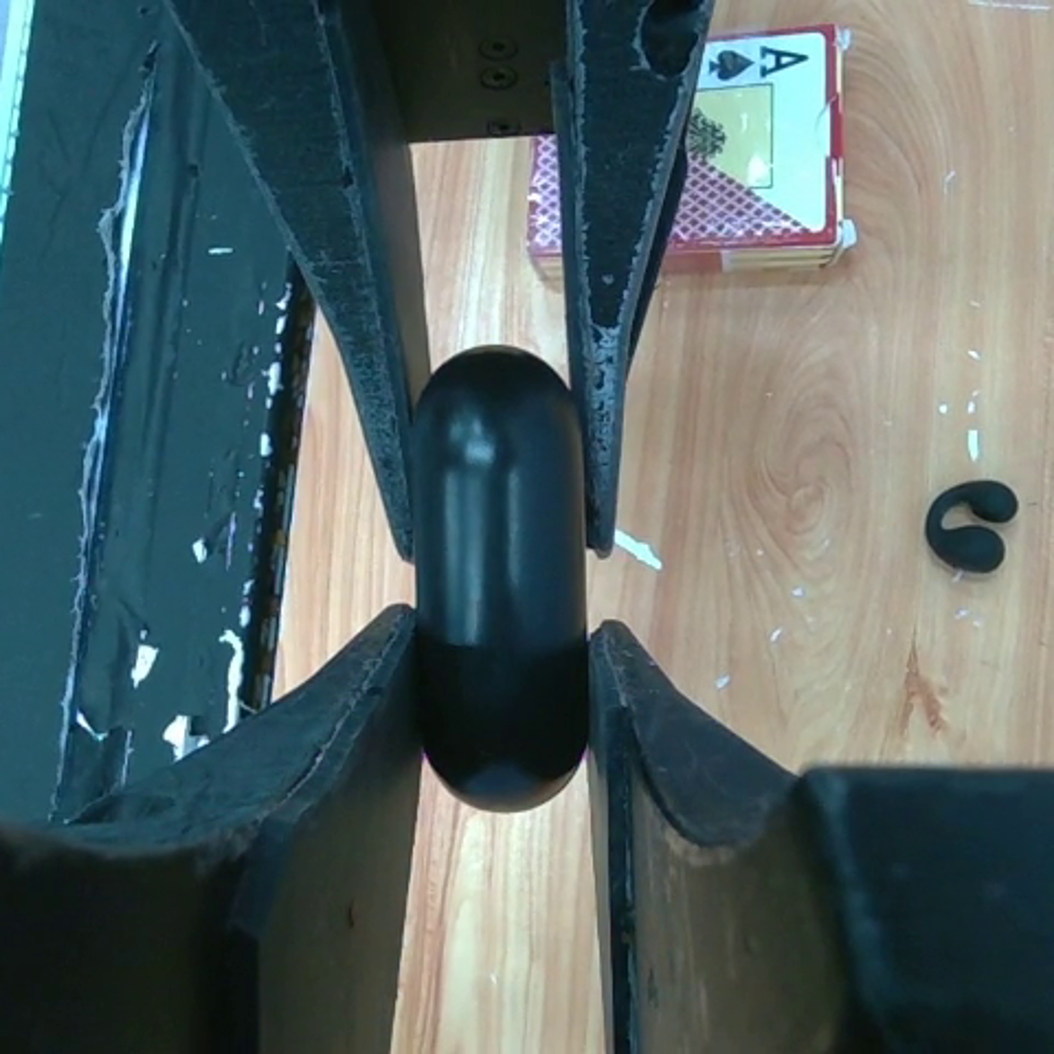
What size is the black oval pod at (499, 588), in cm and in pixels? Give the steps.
True span ≈ 6.3 cm
Opposite edges: (493, 347), (506, 808)
Span in pixels = sqrt((506 - 493)^2 + (808 - 347)^2) = 461 px
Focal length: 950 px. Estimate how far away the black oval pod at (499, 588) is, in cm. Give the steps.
Depth = focal length * true span / span in pixels = 950 * 6.3 / 461 = 13.0 cm
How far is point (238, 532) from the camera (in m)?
0.32
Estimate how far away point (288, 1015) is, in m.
0.08
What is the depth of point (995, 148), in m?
0.28
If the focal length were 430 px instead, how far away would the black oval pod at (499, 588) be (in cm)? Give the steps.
Depth = focal length * true span / span in pixels = 430 * 6.3 / 461 = 5.9 cm
